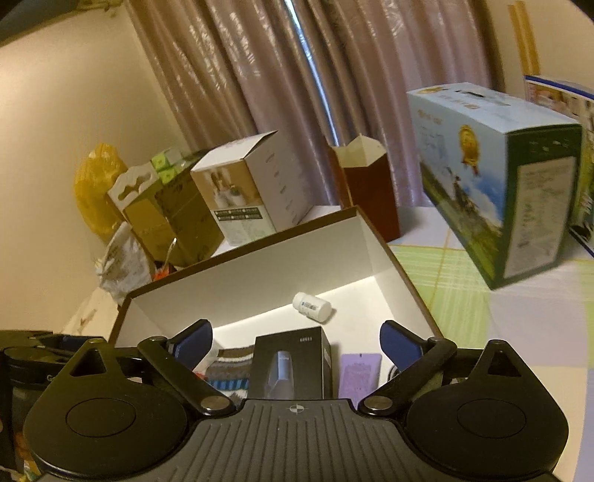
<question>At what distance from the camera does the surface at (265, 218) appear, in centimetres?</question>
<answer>47.9</answer>
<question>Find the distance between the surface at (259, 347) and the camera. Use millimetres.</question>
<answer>301</answer>
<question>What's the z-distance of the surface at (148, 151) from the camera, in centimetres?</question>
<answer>154.9</answer>
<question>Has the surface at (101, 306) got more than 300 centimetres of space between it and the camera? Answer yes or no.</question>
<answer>no</answer>
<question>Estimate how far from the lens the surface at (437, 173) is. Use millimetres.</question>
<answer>384</answer>
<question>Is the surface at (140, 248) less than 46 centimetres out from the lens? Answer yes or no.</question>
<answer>no</answer>
